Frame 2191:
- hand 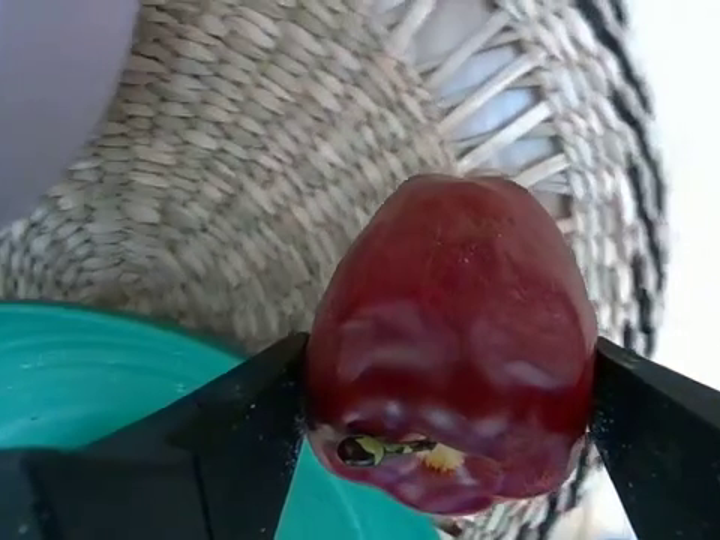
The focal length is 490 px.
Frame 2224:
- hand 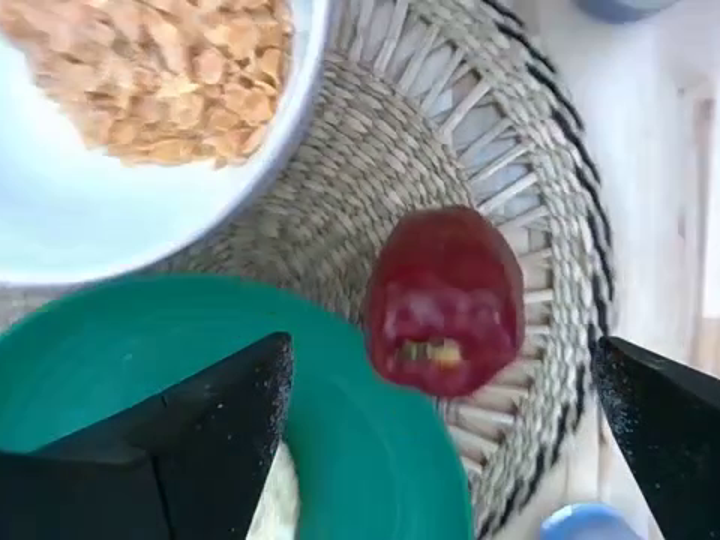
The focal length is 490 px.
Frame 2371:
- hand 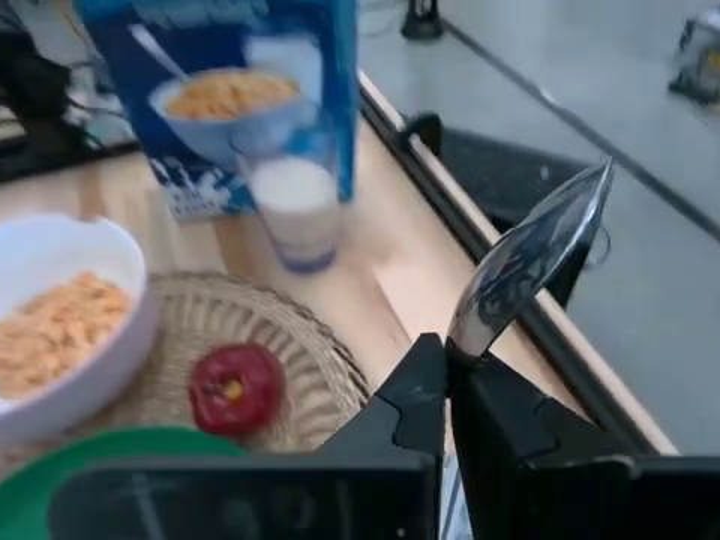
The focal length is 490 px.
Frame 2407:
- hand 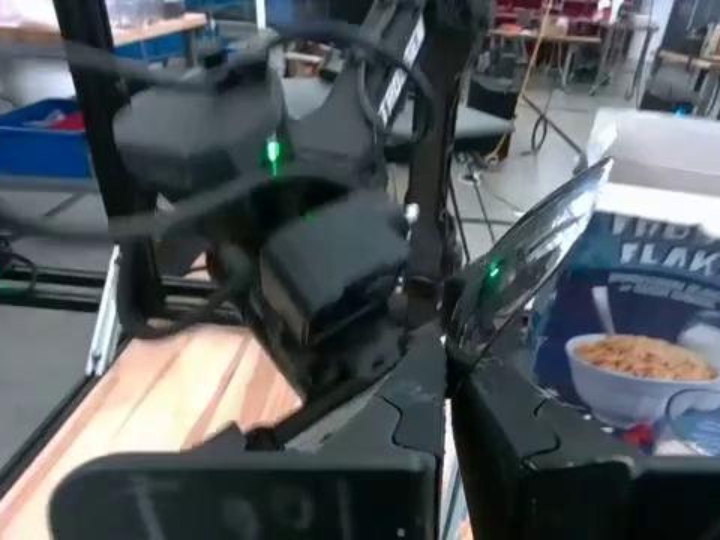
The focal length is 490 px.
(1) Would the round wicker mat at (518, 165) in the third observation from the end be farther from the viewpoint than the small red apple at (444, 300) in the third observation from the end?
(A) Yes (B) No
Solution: A
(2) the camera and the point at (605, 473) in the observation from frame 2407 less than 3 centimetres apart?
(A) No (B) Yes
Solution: A
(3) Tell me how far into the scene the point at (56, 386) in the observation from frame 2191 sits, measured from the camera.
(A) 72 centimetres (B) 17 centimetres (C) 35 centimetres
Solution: B
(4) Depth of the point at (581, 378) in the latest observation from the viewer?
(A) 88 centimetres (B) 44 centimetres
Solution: B
